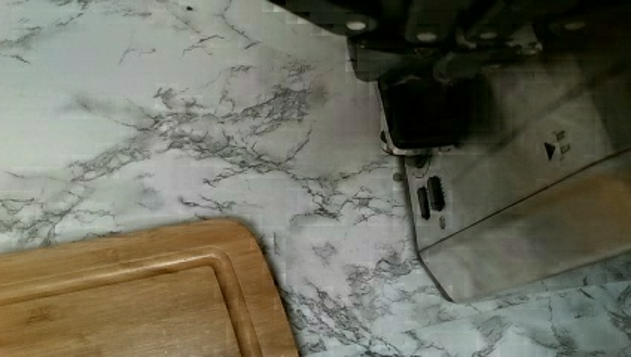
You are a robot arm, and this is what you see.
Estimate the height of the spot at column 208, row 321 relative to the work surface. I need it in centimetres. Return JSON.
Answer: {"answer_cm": 1.9}
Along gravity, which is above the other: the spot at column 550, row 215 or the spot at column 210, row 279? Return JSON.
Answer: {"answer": "spot at column 550, row 215"}
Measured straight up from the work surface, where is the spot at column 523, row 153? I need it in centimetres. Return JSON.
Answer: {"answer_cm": 12.9}
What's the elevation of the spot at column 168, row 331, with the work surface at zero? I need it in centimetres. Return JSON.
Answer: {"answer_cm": 1.9}
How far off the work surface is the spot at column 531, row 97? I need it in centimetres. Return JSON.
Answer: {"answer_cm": 14.0}
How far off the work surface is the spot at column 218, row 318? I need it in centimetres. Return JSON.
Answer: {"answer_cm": 1.9}
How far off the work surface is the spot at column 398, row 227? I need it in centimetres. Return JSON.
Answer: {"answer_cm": 0.0}
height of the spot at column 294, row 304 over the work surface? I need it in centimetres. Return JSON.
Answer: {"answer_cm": 0.0}
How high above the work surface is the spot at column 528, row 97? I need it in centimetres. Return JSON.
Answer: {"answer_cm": 13.9}
